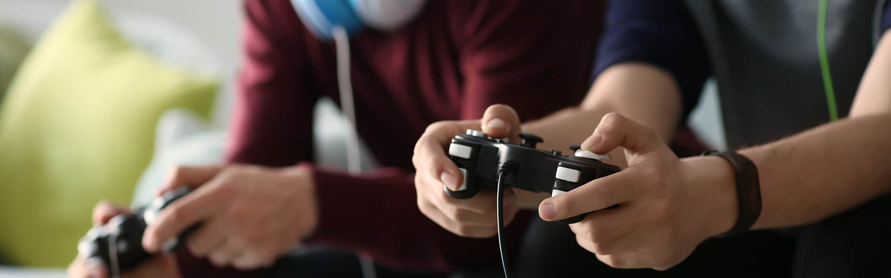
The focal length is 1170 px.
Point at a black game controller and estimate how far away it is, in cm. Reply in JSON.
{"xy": [529, 168], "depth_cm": 99.7}
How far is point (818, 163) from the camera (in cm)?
114.2
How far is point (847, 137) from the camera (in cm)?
114.9
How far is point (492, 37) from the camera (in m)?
1.475
